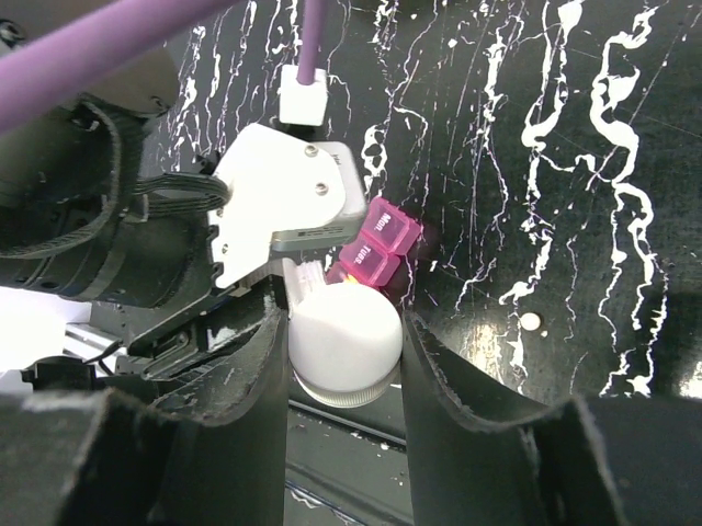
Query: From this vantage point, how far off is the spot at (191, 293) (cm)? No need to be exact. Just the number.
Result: 20
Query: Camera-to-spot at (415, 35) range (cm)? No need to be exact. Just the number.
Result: 34
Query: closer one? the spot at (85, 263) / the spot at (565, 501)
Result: spot at (565, 501)
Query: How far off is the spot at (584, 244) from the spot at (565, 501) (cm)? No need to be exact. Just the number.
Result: 24
